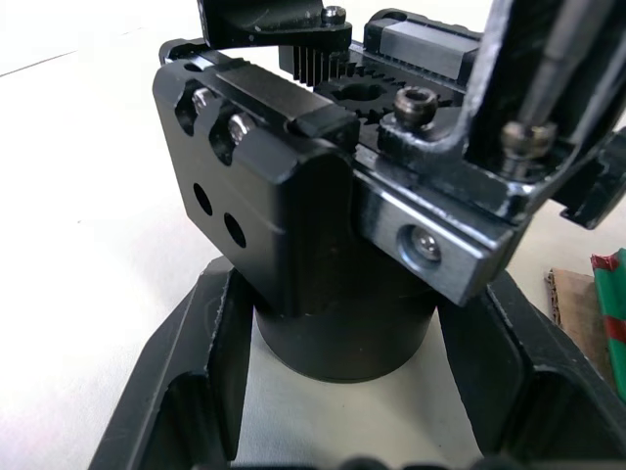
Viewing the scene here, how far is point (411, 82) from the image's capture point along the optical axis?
6.8 cm

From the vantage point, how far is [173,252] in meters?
0.116

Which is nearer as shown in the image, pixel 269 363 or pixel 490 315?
pixel 490 315

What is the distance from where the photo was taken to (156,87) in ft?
0.219

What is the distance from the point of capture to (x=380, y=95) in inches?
2.62

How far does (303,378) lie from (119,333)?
0.158ft

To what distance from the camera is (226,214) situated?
2.47 inches

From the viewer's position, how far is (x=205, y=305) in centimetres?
6.6

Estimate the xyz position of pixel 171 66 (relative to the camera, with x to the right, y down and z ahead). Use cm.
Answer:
(-2.5, -2.9, 6.8)

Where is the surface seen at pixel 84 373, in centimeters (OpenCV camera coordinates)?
(-5.4, 3.4, 9.1)

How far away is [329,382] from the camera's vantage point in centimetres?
9.1

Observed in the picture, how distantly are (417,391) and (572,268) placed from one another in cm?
7.3

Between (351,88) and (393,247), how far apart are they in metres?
0.032

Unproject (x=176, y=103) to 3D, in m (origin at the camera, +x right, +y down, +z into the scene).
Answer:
(-0.022, -0.021, 0.063)

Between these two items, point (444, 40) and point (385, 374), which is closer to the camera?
point (444, 40)

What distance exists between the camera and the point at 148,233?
0.121m

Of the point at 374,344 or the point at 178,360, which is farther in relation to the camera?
the point at 374,344

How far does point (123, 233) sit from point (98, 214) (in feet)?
0.045

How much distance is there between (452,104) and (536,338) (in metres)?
0.040

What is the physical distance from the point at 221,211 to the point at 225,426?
35 millimetres

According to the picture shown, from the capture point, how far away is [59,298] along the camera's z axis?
10.5cm
